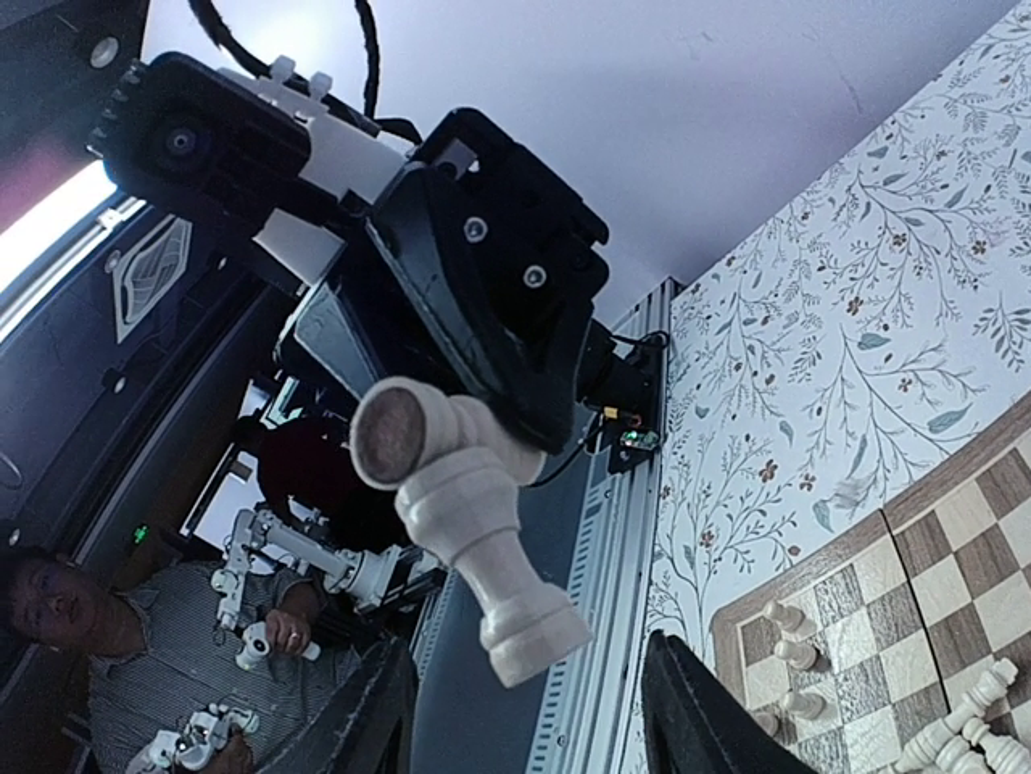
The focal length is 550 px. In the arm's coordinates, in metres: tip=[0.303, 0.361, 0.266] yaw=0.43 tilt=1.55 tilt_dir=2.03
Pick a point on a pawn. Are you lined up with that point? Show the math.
Pawn: at (799, 653)
Going straight down, the gripper lands at: (950, 770)
Gap right in the picture ≈ -0.037 m
Gap up in the picture ≈ 0.099 m
Picture right, in the arm's axes = (cos(yaw), sin(yaw)) = (cos(0.43), sin(0.43)) = (0.909, 0.417)
Picture up, in the arm's axes = (-sin(yaw), cos(yaw)) = (-0.417, 0.909)
Move = gap right × picture right + gap up × picture up = -0.037 × (0.909, 0.417) + 0.099 × (-0.417, 0.909) = (-0.075, 0.075) m
New position = tip + move = (0.303, 0.361) + (-0.075, 0.075) = (0.228, 0.436) m
Length of the move = √((-0.075)² + 0.075²) = 0.106 m
Lined up (within 0.02 m)? 0.106 ≥ 0.02, so no
